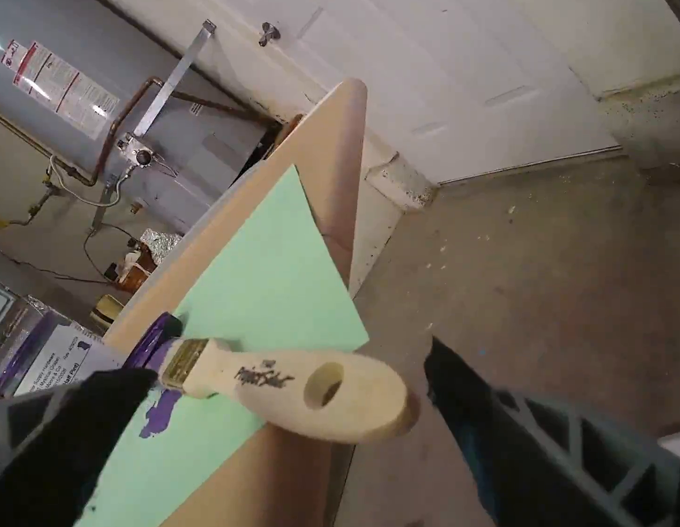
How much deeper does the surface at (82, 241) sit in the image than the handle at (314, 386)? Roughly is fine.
1.9 m
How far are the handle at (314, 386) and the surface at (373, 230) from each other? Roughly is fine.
1.8 m
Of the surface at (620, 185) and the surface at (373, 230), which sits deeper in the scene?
the surface at (373, 230)
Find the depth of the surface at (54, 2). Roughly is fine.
1.5 m
